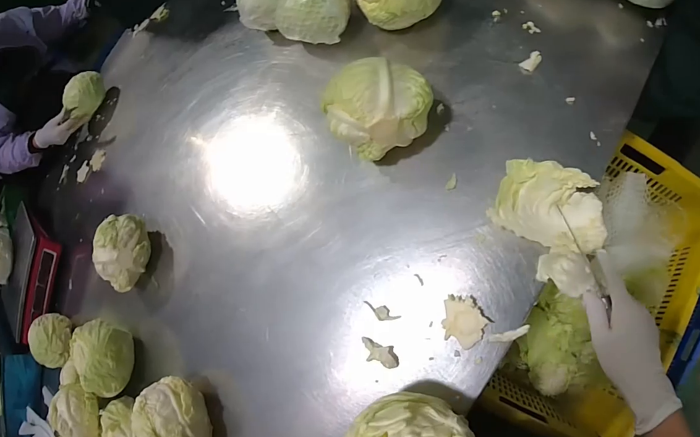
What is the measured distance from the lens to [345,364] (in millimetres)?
462

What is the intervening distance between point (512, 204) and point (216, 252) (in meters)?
0.443

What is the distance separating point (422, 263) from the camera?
45.2 cm

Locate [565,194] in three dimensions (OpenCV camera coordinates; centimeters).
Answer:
(25.0, -3.4, 39.8)

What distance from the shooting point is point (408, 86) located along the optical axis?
0.423 metres

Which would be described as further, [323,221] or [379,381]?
[323,221]

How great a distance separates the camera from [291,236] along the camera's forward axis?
0.528m

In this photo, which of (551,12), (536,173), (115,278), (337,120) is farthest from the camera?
(115,278)

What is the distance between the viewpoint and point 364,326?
463 millimetres

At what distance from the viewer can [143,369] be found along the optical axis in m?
0.637

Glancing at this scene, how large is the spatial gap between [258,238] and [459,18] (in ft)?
1.542

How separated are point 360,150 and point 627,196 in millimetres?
621

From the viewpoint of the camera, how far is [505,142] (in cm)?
45.6

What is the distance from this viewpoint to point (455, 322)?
412mm

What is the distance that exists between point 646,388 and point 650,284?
54.6 cm

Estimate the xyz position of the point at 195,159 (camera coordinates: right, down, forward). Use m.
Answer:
(-0.281, -0.111, 0.638)

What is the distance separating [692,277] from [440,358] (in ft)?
1.888

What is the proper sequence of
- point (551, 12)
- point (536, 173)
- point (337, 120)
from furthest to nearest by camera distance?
point (551, 12) > point (337, 120) > point (536, 173)

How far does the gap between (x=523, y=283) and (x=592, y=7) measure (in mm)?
504

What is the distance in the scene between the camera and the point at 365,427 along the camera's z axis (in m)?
0.315

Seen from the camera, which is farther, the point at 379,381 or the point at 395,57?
the point at 395,57

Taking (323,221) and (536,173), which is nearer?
(536,173)

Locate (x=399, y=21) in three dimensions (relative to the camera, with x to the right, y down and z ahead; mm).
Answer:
(55, -310, 540)
